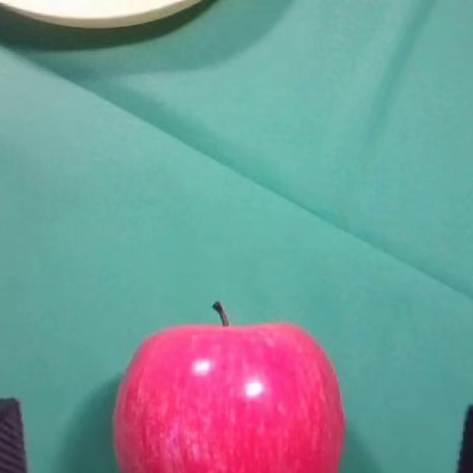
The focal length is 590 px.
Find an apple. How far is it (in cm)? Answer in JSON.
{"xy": [230, 422], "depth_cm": 16.7}
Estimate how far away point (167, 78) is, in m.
0.277
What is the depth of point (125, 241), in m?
0.261
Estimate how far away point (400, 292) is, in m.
0.260
